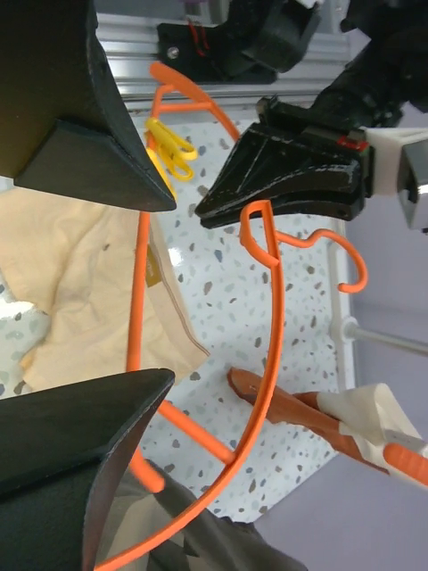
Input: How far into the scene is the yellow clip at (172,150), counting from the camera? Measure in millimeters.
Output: 256
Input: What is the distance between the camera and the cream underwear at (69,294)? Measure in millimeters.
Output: 403
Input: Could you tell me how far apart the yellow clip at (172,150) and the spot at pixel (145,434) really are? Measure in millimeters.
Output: 408
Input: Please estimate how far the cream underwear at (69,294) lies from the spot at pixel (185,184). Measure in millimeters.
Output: 223
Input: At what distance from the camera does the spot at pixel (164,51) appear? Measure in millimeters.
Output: 449
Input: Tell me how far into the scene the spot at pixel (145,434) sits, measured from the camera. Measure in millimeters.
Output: 512
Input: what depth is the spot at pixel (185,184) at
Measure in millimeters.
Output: 498
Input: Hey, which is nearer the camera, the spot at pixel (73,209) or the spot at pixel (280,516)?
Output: spot at pixel (73,209)
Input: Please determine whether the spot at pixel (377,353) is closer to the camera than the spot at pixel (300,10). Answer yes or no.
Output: no
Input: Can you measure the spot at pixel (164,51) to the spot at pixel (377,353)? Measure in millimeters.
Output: 700
